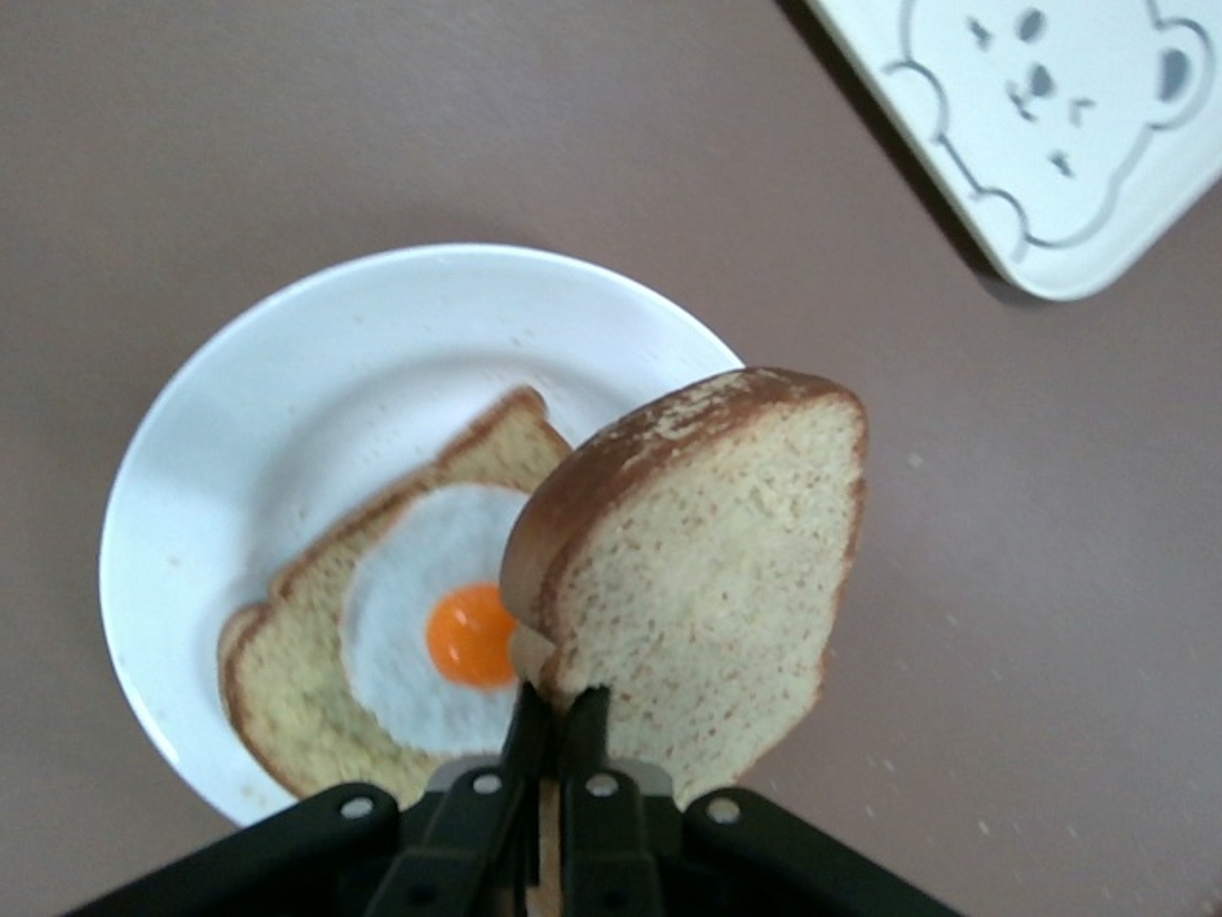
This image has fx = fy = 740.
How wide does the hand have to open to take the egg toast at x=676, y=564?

8.4 cm

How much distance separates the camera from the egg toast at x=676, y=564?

15.4 cm

